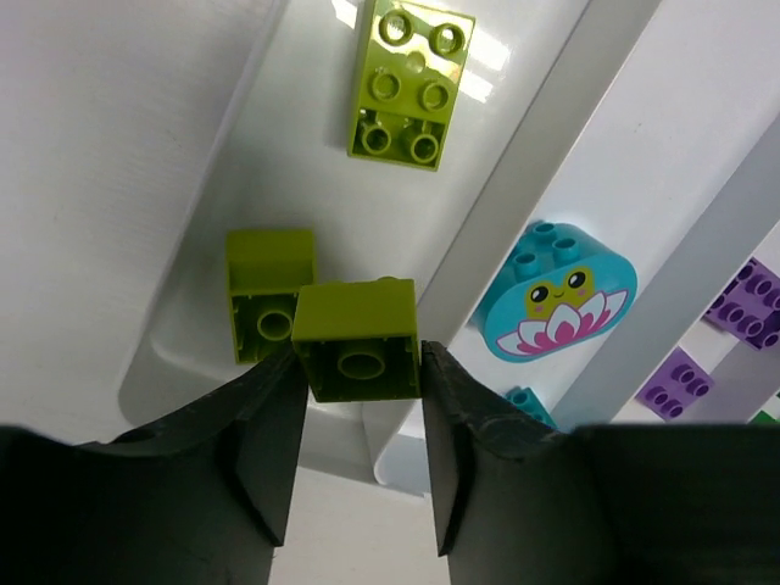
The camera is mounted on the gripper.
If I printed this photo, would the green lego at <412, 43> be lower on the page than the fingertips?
no
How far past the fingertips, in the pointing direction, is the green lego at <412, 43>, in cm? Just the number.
6.7
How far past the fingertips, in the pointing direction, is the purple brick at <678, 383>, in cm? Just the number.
3.5
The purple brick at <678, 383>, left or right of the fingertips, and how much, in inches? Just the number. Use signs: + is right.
6.0
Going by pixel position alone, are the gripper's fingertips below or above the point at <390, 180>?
below
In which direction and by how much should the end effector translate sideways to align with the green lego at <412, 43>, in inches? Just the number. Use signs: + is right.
0.6
